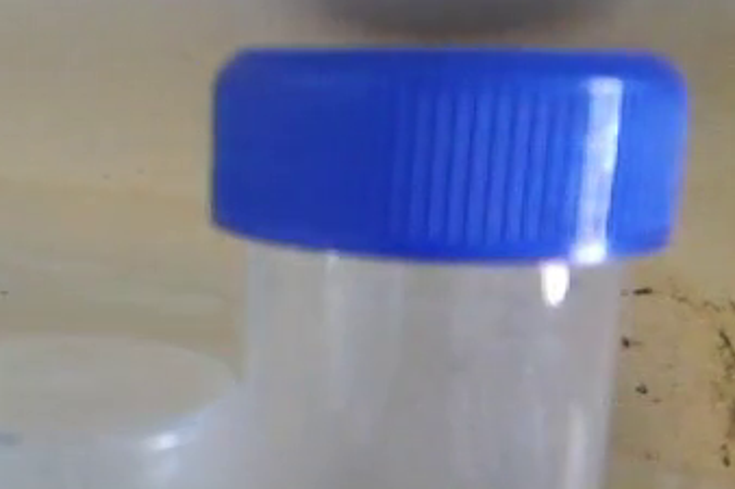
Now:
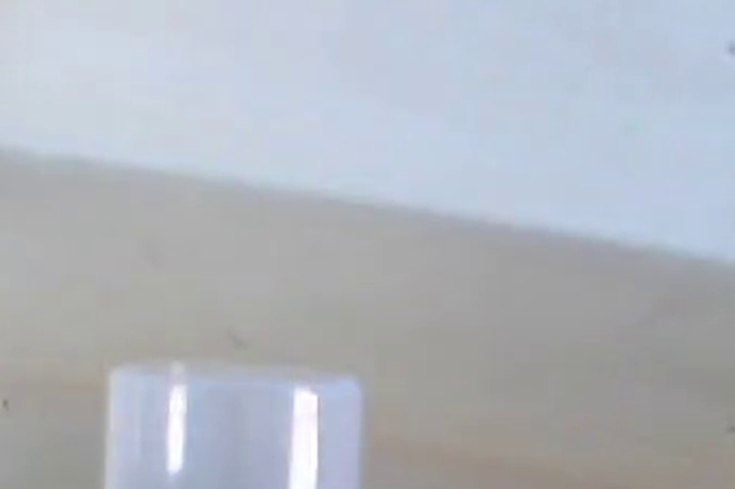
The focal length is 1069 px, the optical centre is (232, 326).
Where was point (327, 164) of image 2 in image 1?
out of view
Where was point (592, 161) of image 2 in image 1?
out of view
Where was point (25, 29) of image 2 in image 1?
out of view
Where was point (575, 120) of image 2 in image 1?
out of view
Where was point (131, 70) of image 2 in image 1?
out of view
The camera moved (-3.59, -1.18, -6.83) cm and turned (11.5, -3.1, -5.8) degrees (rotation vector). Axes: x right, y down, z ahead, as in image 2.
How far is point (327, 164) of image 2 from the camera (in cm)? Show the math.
Same point in image 1: out of view, so can't triangulate
Estimated depth ≈ 28.2 cm
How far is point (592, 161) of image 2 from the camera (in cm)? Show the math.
Same point in image 1: out of view, so can't triangulate
Estimated depth ≈ 27.9 cm
